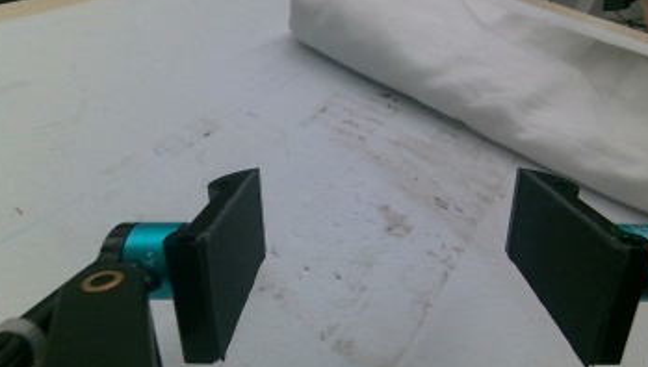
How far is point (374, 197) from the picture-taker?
0.684 feet

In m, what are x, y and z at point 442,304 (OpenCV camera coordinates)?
(0.050, 0.051, 0.166)

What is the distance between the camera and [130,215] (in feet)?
0.618

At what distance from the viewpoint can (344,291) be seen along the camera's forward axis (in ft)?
0.549

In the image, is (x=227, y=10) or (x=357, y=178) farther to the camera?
(x=227, y=10)

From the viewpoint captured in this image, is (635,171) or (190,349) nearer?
(190,349)

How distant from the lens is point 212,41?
315 mm

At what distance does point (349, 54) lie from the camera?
295 mm

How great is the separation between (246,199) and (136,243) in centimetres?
2.5

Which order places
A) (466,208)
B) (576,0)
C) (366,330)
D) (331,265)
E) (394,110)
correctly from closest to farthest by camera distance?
(366,330), (331,265), (466,208), (394,110), (576,0)

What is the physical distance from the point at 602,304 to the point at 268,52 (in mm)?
285

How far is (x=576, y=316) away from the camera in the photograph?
0.258 ft

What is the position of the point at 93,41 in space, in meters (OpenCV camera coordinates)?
(-0.164, -0.102, 0.301)

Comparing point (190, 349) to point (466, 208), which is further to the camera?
point (466, 208)

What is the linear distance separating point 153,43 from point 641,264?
0.321m

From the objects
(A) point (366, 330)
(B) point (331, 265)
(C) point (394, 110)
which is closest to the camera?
(A) point (366, 330)

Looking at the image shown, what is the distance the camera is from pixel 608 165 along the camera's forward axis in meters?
0.232

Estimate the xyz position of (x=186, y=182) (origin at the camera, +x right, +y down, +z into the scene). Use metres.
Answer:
(-0.068, 0.000, 0.207)

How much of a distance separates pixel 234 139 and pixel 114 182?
65 mm

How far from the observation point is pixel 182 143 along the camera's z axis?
0.748 ft

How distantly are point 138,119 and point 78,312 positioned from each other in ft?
0.651

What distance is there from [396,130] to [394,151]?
0.021 metres

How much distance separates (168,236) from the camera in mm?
78
